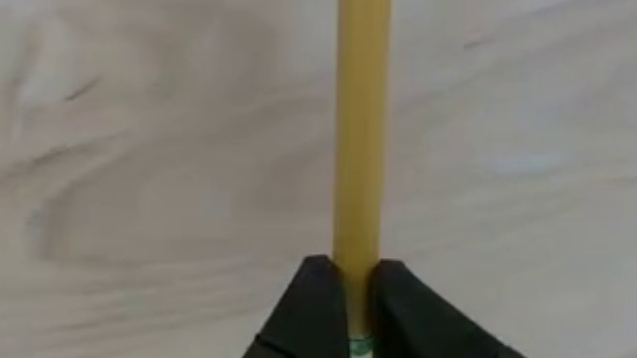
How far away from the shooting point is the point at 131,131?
0.416 ft

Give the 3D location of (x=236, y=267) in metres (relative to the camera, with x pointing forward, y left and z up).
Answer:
(0.139, 0.017, -0.018)

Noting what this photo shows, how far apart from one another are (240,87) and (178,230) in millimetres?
31

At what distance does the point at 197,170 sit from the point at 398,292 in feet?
0.18

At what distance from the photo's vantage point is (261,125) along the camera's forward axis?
13.3 cm

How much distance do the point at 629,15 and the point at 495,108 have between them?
3.7 centimetres

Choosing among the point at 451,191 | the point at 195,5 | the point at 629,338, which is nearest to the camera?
the point at 195,5

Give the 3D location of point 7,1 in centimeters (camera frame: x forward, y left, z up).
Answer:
(11.6, 5.5, 3.1)

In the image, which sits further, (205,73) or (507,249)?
(507,249)

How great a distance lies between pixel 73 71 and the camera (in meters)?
0.12

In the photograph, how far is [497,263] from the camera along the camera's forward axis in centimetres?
15.4

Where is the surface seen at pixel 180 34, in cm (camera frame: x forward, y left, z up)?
(12.5, 2.6, 2.7)

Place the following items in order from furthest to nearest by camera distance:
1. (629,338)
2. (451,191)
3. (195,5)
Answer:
1. (629,338)
2. (451,191)
3. (195,5)

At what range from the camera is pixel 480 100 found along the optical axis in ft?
0.47

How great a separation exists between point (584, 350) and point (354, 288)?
0.10m

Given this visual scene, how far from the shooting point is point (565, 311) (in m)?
0.16

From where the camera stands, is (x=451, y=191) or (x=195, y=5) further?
(x=451, y=191)

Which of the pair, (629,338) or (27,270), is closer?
(27,270)

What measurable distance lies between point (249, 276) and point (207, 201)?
1.9 cm

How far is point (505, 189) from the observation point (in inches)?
5.91

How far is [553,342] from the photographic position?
164 millimetres

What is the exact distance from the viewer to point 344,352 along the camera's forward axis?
0.243 ft
